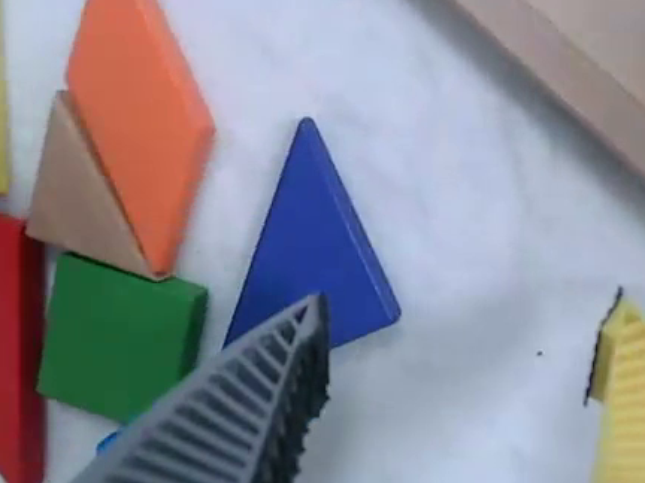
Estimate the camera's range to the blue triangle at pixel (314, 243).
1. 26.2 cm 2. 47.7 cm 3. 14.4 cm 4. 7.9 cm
3
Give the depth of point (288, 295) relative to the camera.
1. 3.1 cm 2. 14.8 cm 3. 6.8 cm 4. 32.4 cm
2
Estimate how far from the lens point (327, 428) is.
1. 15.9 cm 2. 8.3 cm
1
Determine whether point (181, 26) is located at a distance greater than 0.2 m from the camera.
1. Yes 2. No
2
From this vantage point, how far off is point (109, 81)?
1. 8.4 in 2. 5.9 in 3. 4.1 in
2
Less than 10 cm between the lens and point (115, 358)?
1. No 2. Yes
1
